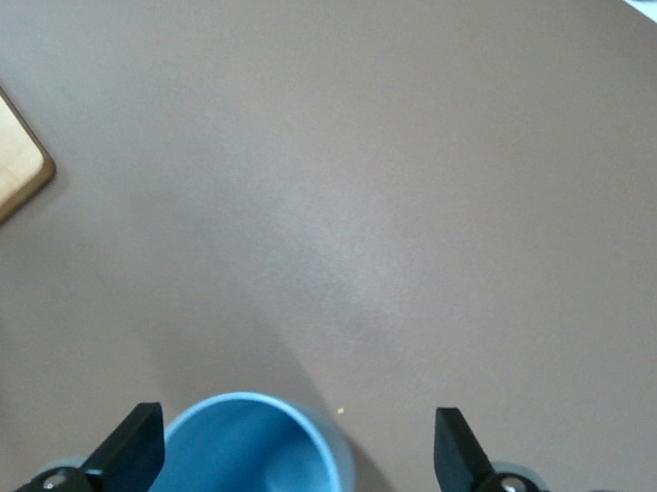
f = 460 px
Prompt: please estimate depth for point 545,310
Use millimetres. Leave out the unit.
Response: 262

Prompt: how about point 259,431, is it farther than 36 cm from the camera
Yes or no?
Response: No.

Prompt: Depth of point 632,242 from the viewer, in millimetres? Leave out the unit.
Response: 264

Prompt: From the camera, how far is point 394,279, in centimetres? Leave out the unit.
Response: 28.4

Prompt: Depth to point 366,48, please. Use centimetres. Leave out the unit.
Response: 34.0

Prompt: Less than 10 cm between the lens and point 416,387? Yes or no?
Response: No.

